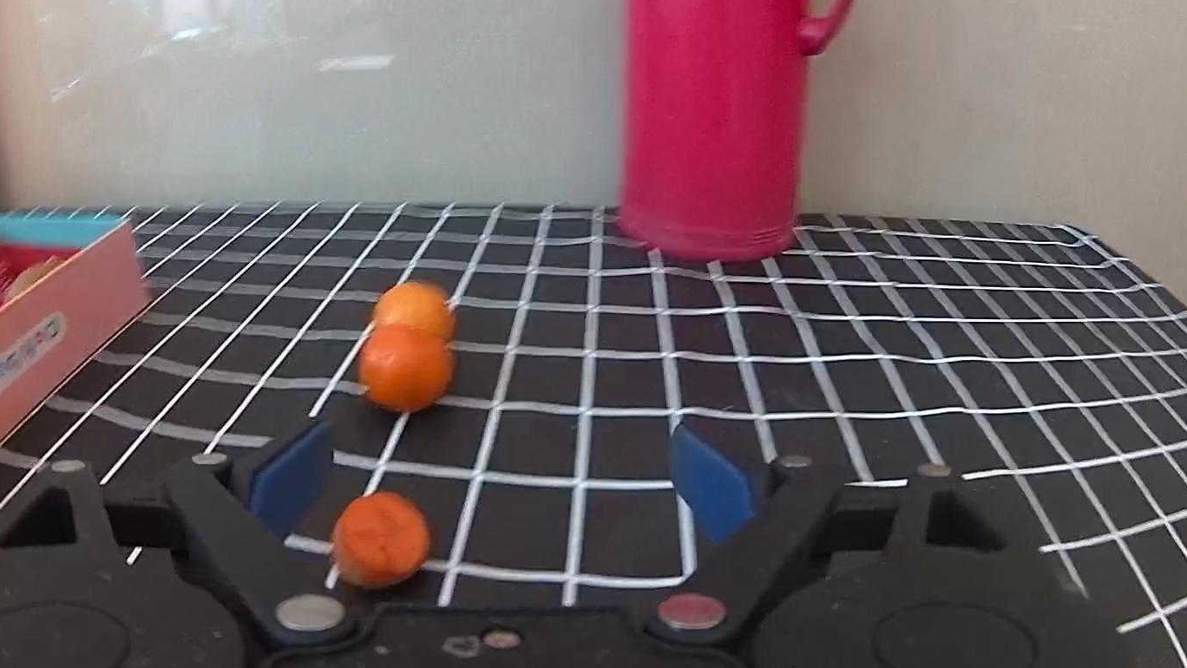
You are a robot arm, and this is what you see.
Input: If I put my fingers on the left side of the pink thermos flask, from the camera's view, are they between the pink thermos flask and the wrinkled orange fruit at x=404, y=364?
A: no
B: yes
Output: B
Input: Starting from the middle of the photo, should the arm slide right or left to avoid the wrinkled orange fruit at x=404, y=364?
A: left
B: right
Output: B
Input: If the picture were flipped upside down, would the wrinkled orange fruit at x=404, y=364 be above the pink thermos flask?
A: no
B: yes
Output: B
